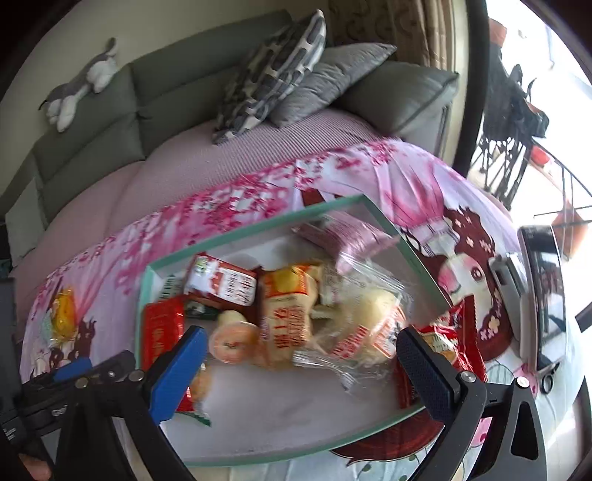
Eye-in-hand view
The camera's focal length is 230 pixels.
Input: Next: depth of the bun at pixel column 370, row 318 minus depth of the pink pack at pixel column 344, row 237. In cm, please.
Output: -5.4cm
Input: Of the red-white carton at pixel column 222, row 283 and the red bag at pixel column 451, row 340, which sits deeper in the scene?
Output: The red-white carton
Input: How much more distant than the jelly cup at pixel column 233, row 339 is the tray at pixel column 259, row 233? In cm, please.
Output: 9.5cm
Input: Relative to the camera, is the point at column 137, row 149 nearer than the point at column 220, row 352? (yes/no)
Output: No
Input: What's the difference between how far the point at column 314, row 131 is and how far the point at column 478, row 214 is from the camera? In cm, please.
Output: 20.2cm
